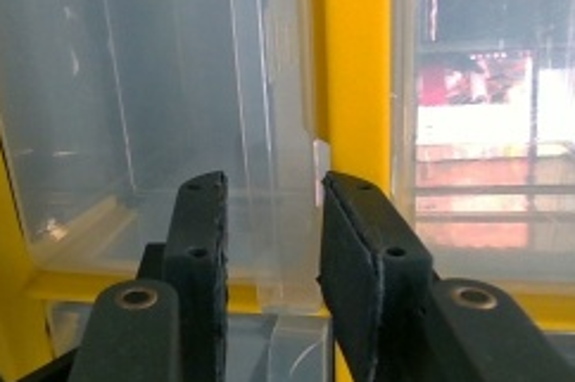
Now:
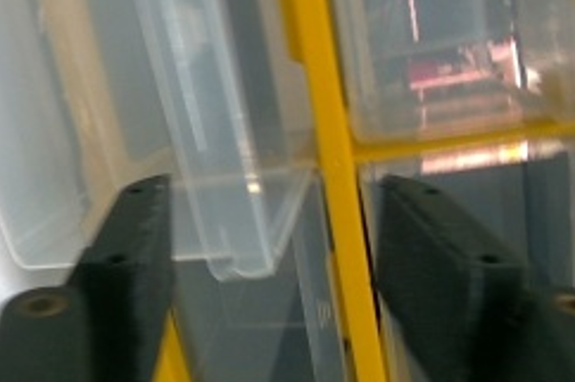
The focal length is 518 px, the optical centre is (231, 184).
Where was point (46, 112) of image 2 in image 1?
out of view
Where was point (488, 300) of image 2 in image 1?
on the gripper
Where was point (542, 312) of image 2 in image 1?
on the gripper
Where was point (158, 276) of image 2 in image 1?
on the gripper
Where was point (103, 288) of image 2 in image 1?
on the gripper
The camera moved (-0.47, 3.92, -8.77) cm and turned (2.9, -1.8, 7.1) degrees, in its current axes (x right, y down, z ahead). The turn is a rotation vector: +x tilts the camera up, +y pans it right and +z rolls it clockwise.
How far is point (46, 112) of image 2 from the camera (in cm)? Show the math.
Same point in image 1: out of view, so can't triangulate
Depth by eye ≈ 21.1 cm
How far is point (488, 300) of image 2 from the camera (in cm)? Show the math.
Same point in image 1: it moves with the camera, so can't triangulate
Depth by eye ≈ 7.3 cm
